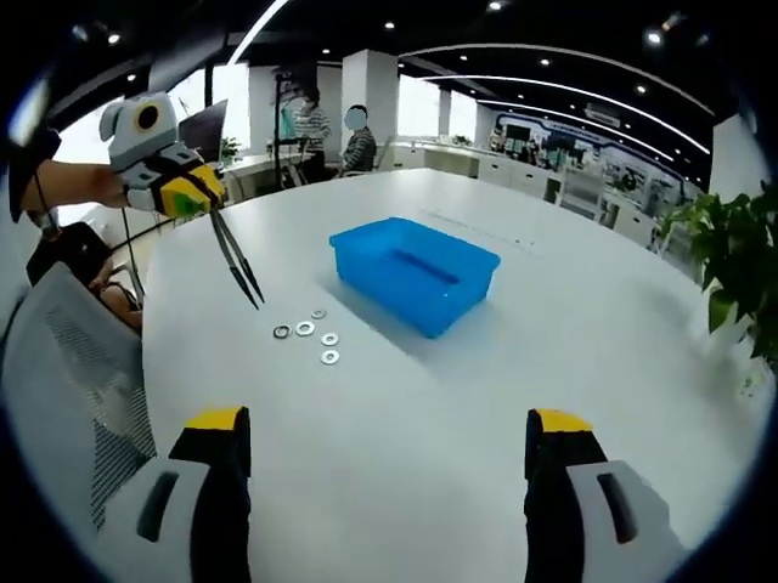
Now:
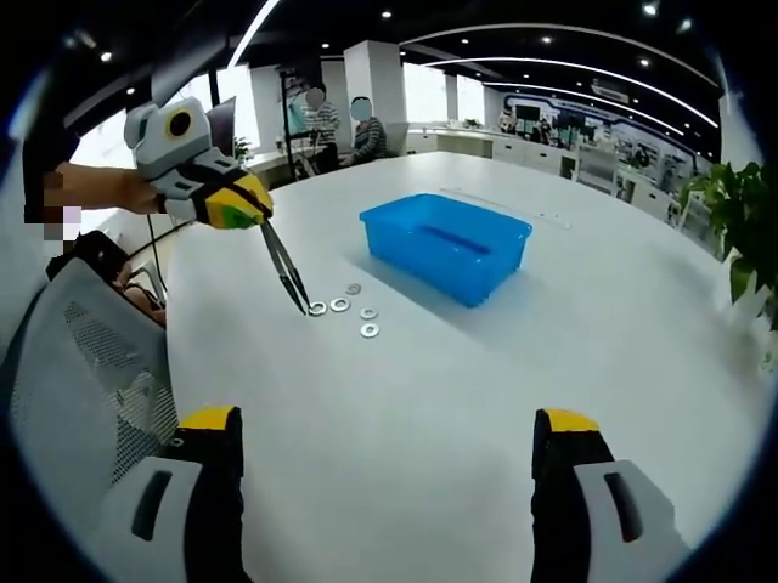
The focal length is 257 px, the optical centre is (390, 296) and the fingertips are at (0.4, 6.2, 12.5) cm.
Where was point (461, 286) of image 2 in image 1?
[423, 317]
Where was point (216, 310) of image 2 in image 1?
[190, 320]
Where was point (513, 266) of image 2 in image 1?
[479, 297]
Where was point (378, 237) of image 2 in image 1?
[346, 262]
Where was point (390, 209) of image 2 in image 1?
[362, 233]
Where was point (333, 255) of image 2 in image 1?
[303, 276]
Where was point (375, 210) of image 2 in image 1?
[345, 234]
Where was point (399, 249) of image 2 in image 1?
[365, 277]
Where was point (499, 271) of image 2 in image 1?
[463, 302]
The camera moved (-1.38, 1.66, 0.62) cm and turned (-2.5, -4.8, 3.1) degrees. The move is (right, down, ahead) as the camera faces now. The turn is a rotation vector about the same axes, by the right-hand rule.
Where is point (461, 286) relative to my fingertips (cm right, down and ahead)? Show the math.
Match in image 1: (423, 317)
Lens distortion: small
Without the rotation = (423, 317) rotated by (2.5, 4.8, -3.1) degrees = (446, 304)
Parallax in y = 304 - 286 = 18 px
Pixels from centre = 304 - 296 = 8 px
Depth = (focal length · move down - pixels from centre · move ahead) / parallax = (257 · 1.66 - 8 · 0.62) / 18 = (426.62 - 4.96) / 18 = 421.66 / 18 = 23.4 cm
Right of the camera ≈ 6.6 cm
Down from the camera ≈ -1.0 cm
From the fingertips = (right, down, depth) - fingertips = (6.6, -1.0, 23.4) - (0.4, 6.2, 12.5) = (6.2, -7.2, 10.9) cm
Would the fingertips close on that exact spot? no
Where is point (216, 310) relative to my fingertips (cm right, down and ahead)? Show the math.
Match in image 1: (190, 320)
Lens distortion: too large to triangulate
Depth by eye ≈ 24.9 cm
Right of the camera ≈ -20.1 cm
Down from the camera ≈ 1.6 cm
From the fingertips = (right, down, depth) - fingertips = (-20.1, 1.6, 24.9) - (0.4, 6.2, 12.5) = (-20.5, -4.6, 12.4) cm
Would the fingertips close on that exact spot? no
